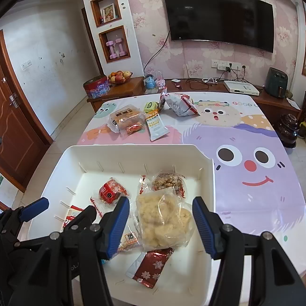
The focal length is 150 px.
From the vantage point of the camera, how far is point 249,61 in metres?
1.050

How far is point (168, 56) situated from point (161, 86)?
0.375 m

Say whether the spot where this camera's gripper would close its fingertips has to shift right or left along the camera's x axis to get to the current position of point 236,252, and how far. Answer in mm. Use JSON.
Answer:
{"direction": "right", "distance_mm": 33}

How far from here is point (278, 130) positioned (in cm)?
97.1

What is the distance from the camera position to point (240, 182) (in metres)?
0.258

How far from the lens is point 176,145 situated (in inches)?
9.45

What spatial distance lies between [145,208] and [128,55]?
5.048 feet

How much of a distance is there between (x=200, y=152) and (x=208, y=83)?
1357 millimetres

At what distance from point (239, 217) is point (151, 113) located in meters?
0.372

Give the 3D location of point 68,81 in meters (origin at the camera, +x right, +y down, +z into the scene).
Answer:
(-1.500, -1.281, 2.012)

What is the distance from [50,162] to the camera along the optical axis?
1.523m

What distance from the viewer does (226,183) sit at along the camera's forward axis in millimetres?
264

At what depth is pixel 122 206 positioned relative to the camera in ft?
0.333

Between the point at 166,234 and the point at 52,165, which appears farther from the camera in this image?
the point at 52,165

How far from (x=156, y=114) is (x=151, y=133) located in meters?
0.078

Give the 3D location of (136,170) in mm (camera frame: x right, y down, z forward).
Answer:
(-35, 39, 310)

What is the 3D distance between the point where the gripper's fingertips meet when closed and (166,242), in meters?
0.088

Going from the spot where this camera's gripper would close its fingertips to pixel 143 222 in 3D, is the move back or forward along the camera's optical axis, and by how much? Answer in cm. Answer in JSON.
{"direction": "forward", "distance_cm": 6.4}

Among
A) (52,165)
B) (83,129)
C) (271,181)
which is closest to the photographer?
(271,181)

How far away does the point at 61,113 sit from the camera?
6.593 feet

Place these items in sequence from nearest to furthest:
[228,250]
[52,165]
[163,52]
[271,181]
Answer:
[228,250]
[271,181]
[163,52]
[52,165]

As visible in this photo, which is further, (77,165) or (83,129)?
(83,129)

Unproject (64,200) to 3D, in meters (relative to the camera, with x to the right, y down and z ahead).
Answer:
(-0.210, 0.106, 0.279)

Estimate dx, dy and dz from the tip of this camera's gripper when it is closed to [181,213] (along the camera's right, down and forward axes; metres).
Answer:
(0.036, 0.051, 0.083)

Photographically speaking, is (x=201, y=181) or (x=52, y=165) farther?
(x=52, y=165)

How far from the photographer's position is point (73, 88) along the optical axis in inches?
85.27

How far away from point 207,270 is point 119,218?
0.428 ft
